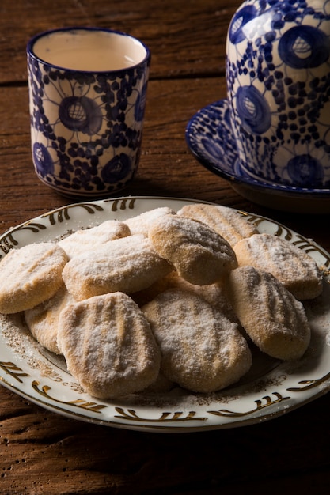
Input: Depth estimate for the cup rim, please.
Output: Roughly 0.67m
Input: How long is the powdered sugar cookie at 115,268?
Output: Roughly 0.05m
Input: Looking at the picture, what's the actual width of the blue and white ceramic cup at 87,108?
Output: Roughly 0.07m
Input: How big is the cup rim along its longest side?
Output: Roughly 0.08m
